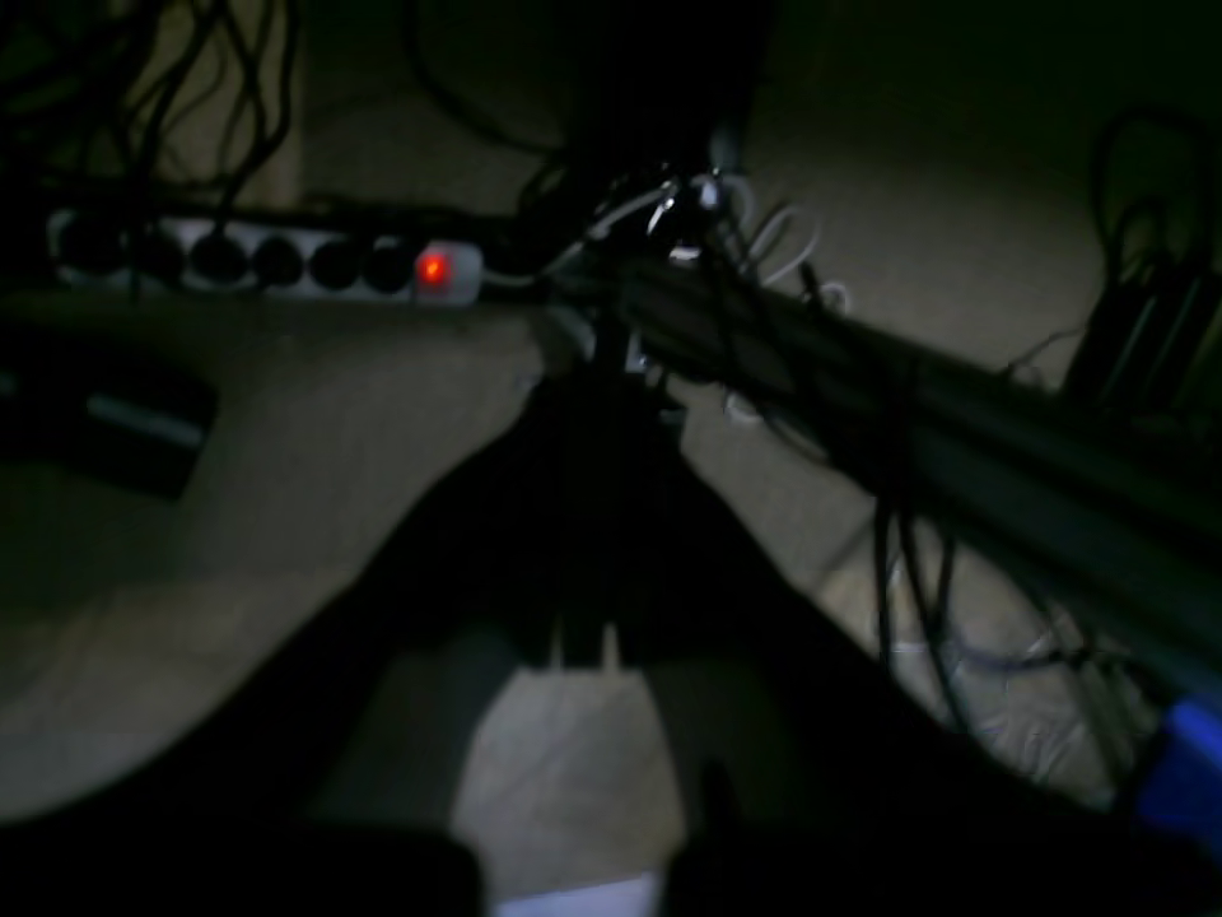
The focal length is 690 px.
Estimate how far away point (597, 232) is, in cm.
62.2
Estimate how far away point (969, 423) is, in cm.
30.3
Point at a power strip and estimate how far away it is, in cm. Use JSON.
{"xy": [285, 263], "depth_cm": 51.9}
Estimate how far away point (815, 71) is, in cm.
66.6
